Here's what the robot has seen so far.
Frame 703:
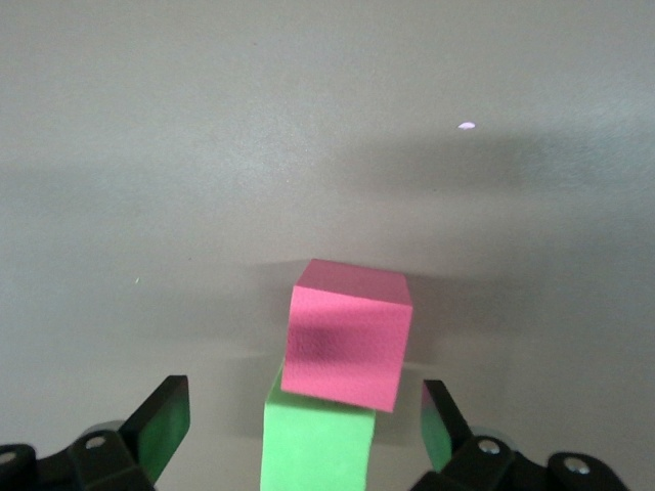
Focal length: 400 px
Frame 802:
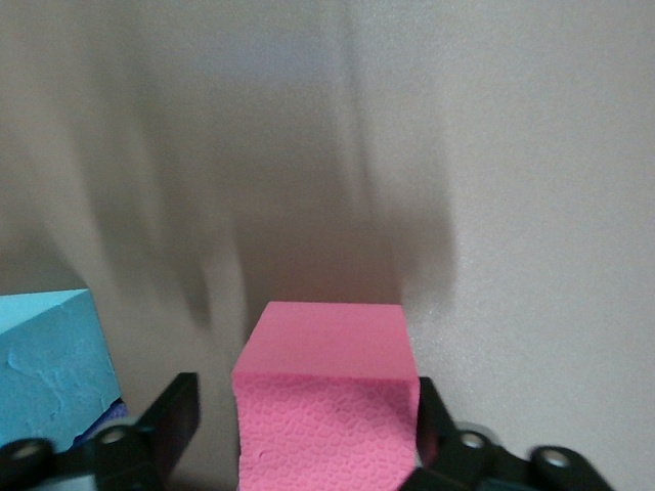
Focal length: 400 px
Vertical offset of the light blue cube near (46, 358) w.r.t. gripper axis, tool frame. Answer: up 1.9 centimeters
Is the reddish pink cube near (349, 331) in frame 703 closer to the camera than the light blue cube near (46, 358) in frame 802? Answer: no
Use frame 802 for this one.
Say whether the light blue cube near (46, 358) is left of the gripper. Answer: yes
